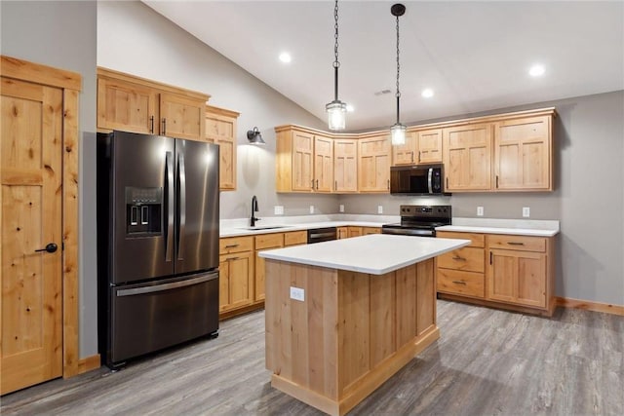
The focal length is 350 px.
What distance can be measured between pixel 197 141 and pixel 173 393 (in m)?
2.00

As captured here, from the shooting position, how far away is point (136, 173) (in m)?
2.78

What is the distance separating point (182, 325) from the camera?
3.06 meters

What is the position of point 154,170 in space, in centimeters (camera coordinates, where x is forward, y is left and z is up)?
(287, 128, 31)

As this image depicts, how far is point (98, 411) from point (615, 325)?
4614mm

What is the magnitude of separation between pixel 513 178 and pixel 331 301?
336 cm

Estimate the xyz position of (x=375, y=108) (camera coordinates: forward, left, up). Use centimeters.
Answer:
(534, -96, 150)

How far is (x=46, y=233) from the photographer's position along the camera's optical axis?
2502mm

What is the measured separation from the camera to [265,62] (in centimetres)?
457

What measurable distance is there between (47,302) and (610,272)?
5.47 metres

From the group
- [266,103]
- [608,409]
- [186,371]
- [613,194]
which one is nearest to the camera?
[608,409]

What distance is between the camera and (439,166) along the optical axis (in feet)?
16.1

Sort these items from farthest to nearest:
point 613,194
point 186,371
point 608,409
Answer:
point 613,194, point 186,371, point 608,409

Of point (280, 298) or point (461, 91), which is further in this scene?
point (461, 91)

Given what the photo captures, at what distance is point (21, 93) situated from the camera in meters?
2.38

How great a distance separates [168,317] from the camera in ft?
9.73

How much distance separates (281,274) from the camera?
237 cm

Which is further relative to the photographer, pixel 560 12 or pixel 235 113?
pixel 235 113

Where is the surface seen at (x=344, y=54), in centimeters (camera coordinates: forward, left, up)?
(417, -38, 181)

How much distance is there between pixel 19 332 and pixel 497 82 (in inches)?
201

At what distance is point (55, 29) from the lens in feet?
8.21

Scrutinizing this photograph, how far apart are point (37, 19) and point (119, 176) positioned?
1164 mm

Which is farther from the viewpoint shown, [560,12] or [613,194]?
[613,194]
